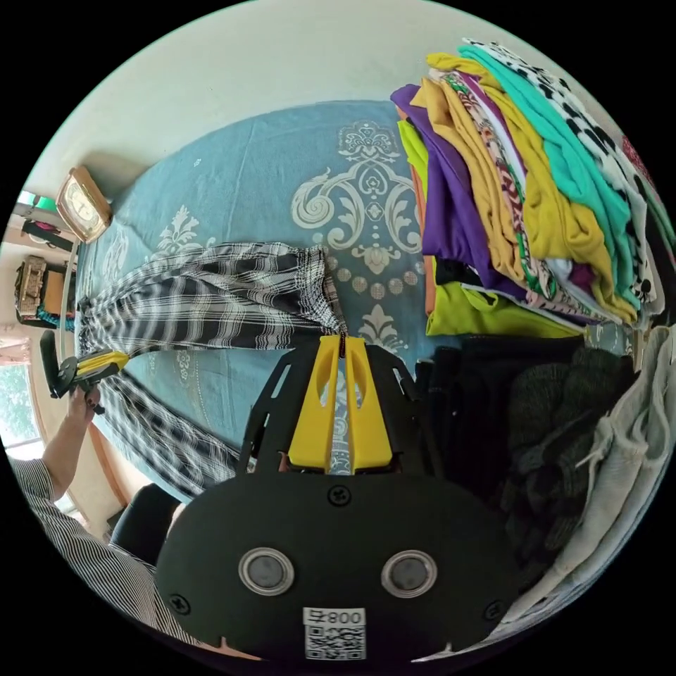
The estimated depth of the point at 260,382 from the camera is 26.1 centimeters.
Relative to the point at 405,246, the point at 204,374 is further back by 4.2 centimeters.
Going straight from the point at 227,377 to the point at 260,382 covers 5.9 centimeters.
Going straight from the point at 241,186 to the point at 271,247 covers 15.9 centimeters.
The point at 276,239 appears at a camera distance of 24.9 centimeters.
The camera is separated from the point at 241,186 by 25.0 centimeters.
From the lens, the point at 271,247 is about 24.5 centimeters away.
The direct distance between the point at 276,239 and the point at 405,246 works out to 17.8 centimeters.
